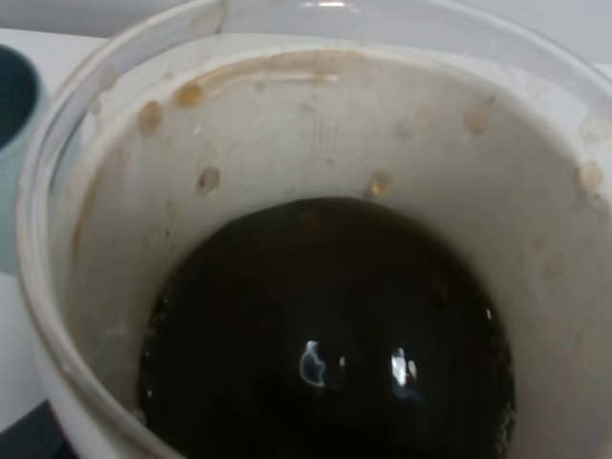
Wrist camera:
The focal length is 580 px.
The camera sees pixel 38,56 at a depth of 38.3 centimeters.
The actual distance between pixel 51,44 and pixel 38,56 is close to 1.4 centimeters.
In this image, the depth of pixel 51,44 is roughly 39.1 centimeters.
